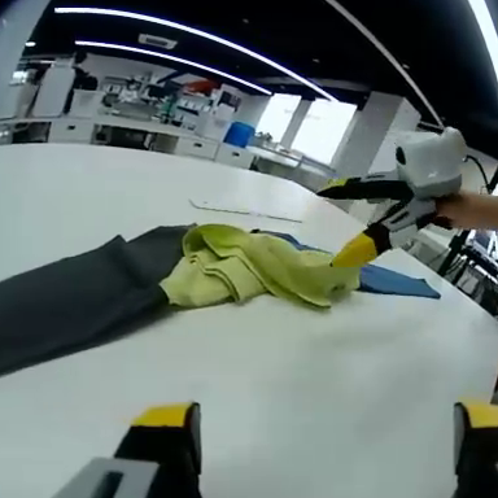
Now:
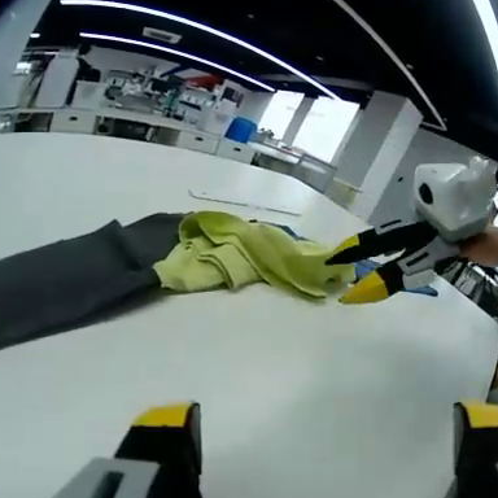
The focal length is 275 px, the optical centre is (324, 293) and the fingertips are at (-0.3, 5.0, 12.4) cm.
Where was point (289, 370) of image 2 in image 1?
[296, 382]
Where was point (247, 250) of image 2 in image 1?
[251, 263]
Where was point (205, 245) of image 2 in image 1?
[210, 259]
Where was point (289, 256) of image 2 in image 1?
[294, 266]
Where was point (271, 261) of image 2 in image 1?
[276, 272]
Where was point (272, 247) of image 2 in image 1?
[277, 258]
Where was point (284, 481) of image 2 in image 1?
[288, 488]
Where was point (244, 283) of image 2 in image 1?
[250, 295]
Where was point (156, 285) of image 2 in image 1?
[163, 302]
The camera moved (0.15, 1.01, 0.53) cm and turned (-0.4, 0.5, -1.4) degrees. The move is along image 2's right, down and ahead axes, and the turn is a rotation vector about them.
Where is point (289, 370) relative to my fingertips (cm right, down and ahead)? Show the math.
In image 1: (296, 382)
Lens distortion: small
Without the rotation = (296, 382) rotated by (0.4, -0.5, 1.4) degrees = (291, 379)
Parallax in y = 379 - 370 = 9 px, too small to triangulate
Depth by eye ~ 22.1 cm
Right of the camera ~ -2.9 cm
Down from the camera ~ 6.4 cm
Offset = (right, down, depth) - fingertips = (-2.9, 6.4, 22.1) - (-0.3, 5.0, 12.4) = (-2.6, 1.4, 9.7) cm
Between the fingers? no
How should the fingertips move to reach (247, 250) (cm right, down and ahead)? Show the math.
In image 1: (251, 263)
Lens distortion: small
Without the rotation = (251, 263) rotated by (0.4, -0.5, 1.4) degrees = (249, 259)
Parallax in y = 259 - 250 = 9 px, too small to triangulate
Depth by eye ~ 31.6 cm
Right of the camera ~ -9.2 cm
Down from the camera ~ -5.0 cm
Offset = (right, down, depth) - fingertips = (-9.2, -5.0, 31.6) - (-0.3, 5.0, 12.4) = (-8.9, -10.0, 19.2) cm
Between the fingers? no
